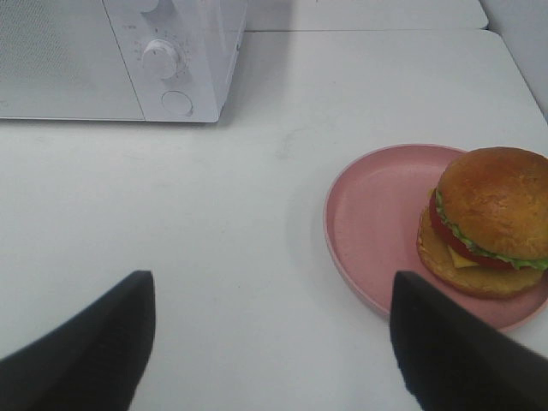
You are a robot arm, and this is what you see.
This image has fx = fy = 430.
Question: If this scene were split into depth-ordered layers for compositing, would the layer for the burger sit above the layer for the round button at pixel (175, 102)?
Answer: Yes

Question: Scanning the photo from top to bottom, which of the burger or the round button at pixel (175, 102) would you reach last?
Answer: The burger

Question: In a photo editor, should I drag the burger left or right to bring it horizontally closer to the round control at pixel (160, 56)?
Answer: Left

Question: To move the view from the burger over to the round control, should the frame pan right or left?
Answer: Left

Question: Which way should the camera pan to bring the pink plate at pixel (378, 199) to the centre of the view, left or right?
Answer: Right

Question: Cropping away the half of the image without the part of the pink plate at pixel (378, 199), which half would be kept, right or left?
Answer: Right

